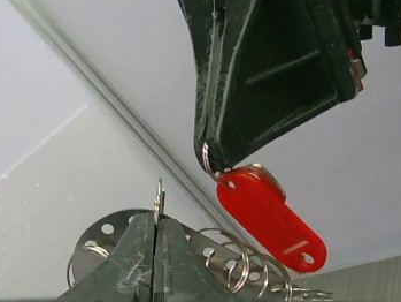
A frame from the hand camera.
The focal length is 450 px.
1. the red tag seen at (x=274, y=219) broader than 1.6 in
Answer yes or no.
no
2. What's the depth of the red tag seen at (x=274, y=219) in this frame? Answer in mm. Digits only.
165
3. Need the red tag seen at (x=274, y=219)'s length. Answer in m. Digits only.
0.050
